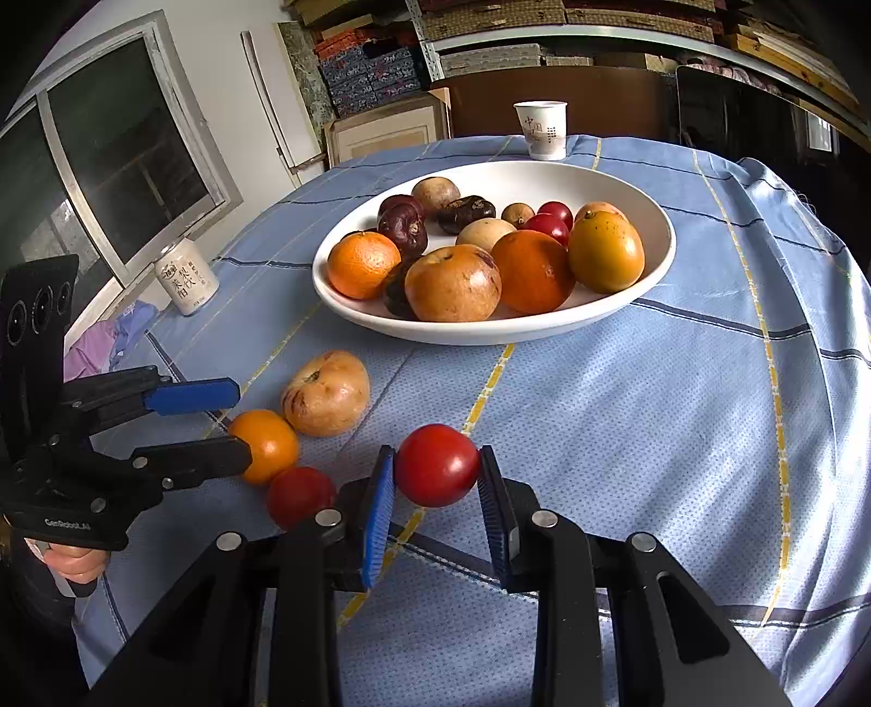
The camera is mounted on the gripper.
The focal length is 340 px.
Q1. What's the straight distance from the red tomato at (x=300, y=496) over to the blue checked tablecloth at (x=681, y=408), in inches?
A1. Around 6.8 inches.

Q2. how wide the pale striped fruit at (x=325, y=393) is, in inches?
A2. I'd say 1.8 inches.

